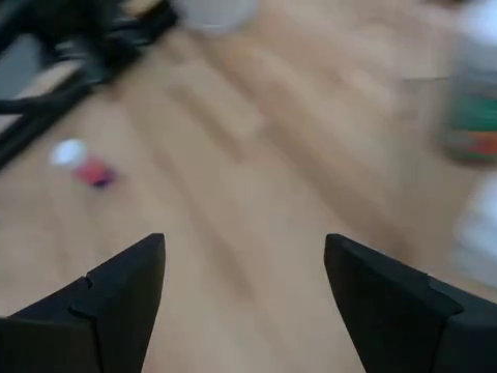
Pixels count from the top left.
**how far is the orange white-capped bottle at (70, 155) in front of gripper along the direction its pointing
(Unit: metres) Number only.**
0.314

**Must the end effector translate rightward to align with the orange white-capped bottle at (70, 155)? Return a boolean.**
false

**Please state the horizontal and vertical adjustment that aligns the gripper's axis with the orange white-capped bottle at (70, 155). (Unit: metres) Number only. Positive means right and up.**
(-0.195, -0.052)

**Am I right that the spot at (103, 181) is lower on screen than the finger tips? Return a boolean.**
false

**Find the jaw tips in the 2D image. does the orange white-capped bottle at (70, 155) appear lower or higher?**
higher

